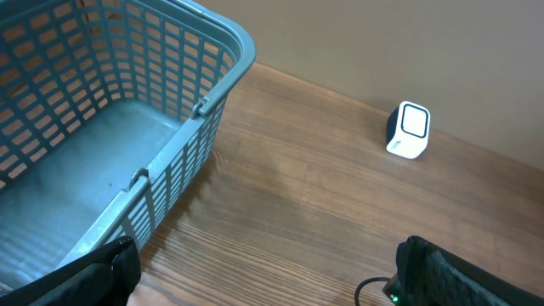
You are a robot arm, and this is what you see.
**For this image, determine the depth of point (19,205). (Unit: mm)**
~445 mm

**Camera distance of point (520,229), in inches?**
~27.2 in

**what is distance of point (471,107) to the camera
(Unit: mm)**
~741 mm

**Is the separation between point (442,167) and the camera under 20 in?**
no

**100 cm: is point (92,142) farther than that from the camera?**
no

